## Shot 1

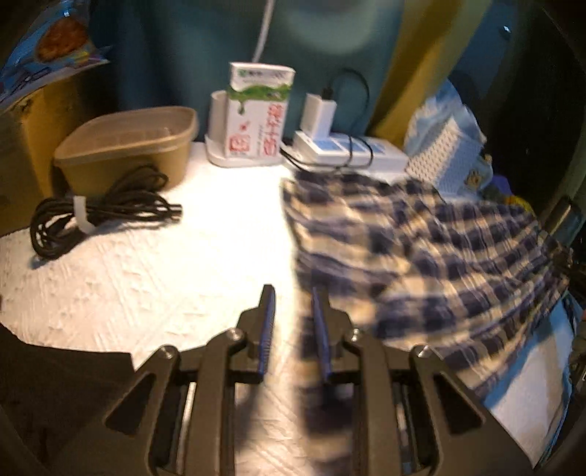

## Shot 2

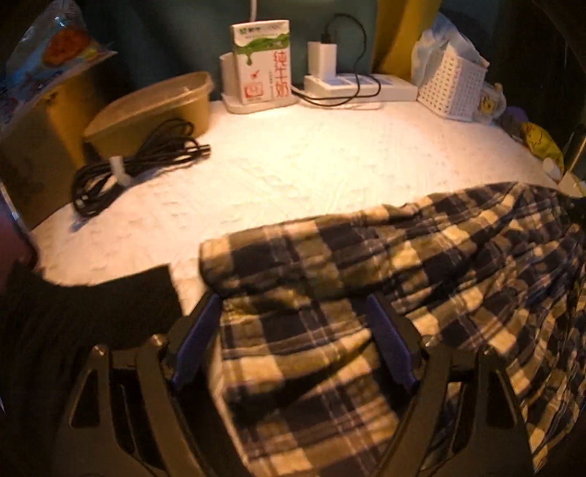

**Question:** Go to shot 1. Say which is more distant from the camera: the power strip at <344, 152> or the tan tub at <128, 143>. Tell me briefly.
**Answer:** I think the power strip.

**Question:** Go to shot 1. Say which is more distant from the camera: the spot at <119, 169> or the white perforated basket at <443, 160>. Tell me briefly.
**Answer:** The white perforated basket at <443, 160> is the farther one.

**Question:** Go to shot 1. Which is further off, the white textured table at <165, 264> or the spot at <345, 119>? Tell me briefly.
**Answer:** The spot at <345, 119> lies farther out.

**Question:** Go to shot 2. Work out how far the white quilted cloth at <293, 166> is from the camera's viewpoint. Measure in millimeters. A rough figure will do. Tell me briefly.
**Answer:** Roughly 186 mm.

